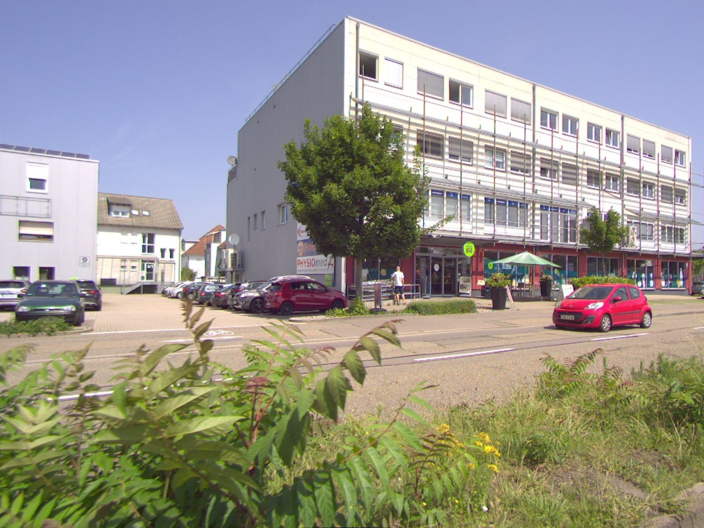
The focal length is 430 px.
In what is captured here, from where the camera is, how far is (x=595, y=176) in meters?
34.3

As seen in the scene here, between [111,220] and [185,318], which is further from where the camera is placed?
[111,220]

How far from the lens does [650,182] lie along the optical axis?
37860 millimetres

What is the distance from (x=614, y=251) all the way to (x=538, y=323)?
986 inches

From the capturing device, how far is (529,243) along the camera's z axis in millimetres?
29584

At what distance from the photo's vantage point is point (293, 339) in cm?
1076

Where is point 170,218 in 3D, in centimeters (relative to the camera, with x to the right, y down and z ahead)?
(-2190, -527, 5242)

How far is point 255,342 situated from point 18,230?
24805 millimetres

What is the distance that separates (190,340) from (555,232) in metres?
28.1

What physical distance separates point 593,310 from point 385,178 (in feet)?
25.6

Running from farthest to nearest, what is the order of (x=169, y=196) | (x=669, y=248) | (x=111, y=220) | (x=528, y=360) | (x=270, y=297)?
(x=169, y=196)
(x=111, y=220)
(x=669, y=248)
(x=270, y=297)
(x=528, y=360)

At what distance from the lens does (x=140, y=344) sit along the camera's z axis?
978 cm

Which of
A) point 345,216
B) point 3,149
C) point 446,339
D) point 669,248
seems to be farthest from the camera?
point 669,248

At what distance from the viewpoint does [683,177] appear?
40754 millimetres

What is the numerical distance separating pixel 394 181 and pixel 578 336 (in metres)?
7.43

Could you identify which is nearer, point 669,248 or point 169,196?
point 669,248

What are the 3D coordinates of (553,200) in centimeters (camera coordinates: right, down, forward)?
(1347, -408, 2903)

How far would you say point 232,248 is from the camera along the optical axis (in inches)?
1464

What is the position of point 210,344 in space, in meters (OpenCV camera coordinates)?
(-3.28, 1.79, 10.03)

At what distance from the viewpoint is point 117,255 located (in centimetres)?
4842

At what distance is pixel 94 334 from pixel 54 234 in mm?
21043

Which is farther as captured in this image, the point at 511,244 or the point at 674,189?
the point at 674,189

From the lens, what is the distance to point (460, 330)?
1284 cm
